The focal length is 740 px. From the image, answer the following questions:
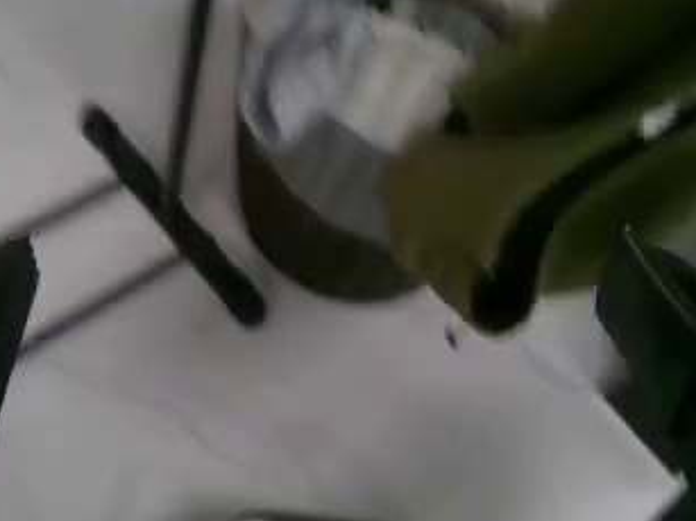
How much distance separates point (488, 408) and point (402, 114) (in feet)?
1.609

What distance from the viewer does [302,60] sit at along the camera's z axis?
631mm

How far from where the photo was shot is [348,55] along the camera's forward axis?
2.129 feet

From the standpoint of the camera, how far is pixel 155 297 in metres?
0.956

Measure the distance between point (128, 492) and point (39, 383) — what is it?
173 mm

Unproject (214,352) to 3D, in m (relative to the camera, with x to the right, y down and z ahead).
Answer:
(-0.176, 0.121, 0.947)

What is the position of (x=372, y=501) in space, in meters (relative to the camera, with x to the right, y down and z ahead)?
(0.030, 0.303, 0.918)

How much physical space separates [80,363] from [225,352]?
186 mm

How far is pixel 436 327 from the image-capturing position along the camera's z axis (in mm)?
1062

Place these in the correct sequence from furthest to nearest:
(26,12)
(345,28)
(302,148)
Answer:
1. (26,12)
2. (302,148)
3. (345,28)

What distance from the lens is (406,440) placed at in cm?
97.1

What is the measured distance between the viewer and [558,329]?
3.693ft

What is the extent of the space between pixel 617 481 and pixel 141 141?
832mm

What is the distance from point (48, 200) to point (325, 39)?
0.543 m

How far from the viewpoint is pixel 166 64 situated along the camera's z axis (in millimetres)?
1163

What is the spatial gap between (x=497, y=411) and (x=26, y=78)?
2.789ft

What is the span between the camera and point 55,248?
3.107ft

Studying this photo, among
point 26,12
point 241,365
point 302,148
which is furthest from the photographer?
point 26,12

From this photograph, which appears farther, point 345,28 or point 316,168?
point 316,168

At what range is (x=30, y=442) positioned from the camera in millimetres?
821

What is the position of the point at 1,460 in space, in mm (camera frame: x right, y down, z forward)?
(-400, 233, 797)

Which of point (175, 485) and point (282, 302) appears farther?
point (282, 302)

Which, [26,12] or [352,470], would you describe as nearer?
[352,470]
